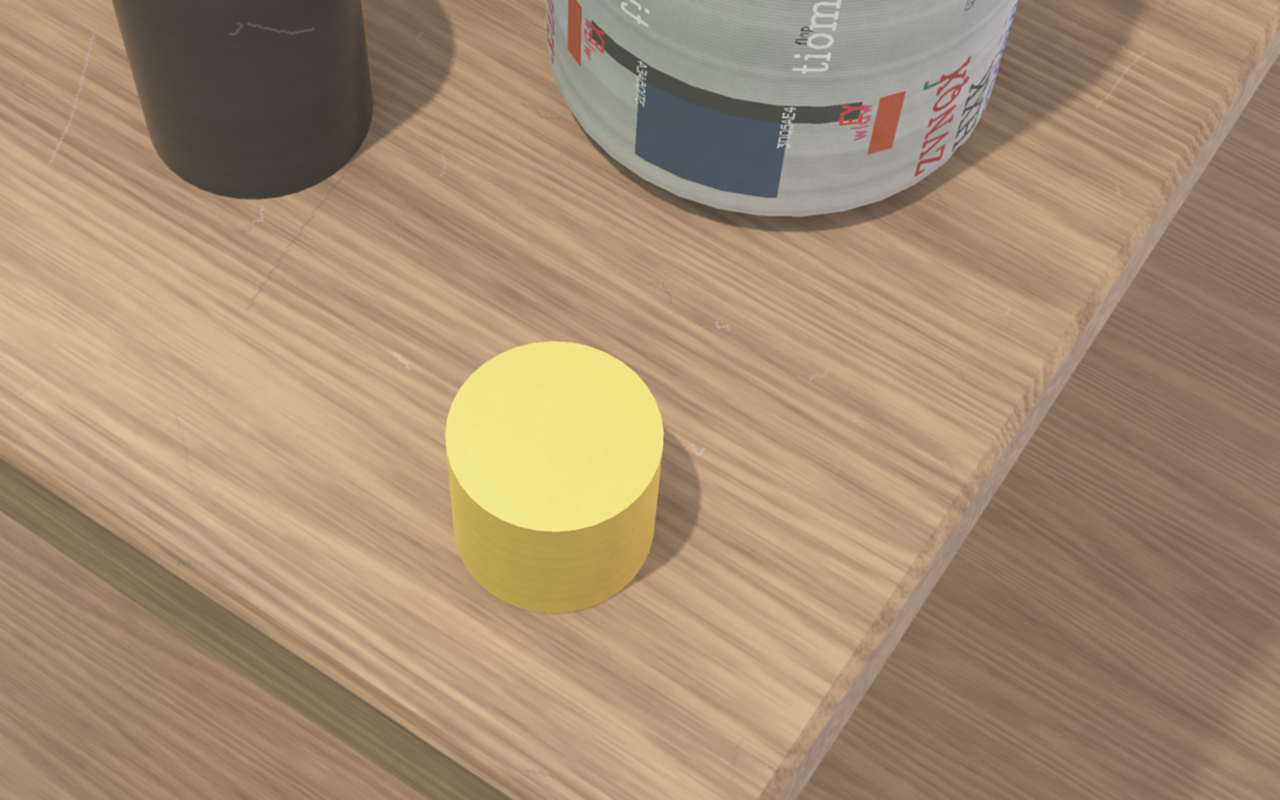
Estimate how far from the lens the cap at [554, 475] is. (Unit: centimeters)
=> 25.5
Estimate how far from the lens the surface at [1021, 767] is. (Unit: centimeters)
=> 114.2
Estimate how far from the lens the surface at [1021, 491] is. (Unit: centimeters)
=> 123.4
